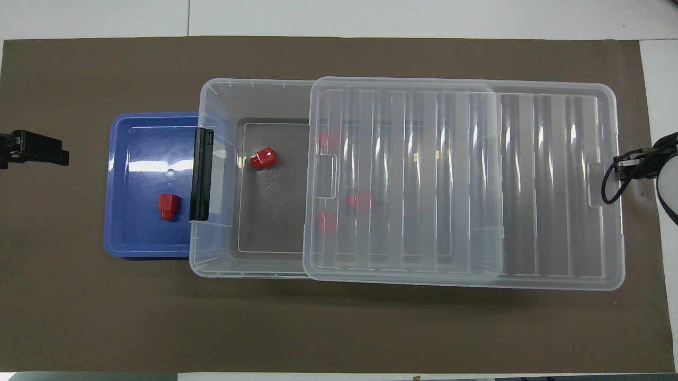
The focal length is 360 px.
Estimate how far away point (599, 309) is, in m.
0.822
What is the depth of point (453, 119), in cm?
70.1
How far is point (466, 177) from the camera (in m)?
0.680
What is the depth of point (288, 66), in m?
0.891
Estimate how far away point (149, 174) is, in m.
0.850
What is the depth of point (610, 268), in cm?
65.3
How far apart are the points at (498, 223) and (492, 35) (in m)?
0.506
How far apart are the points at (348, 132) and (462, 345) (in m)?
0.546
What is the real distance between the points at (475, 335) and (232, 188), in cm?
65.1
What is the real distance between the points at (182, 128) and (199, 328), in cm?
46.4
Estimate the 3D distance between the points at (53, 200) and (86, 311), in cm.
26.9
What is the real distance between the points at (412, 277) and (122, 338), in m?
0.662
